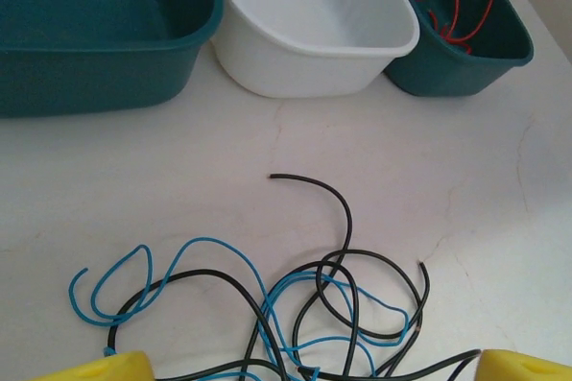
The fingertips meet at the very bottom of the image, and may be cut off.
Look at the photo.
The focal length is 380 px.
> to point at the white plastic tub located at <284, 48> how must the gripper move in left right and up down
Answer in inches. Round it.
1 to the left, 3 up
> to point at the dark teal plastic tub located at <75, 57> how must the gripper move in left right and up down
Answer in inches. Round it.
4 to the left, 3 up
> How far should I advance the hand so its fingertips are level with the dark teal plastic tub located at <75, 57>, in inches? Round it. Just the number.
5
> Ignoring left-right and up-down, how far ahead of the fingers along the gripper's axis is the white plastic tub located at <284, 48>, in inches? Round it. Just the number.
7
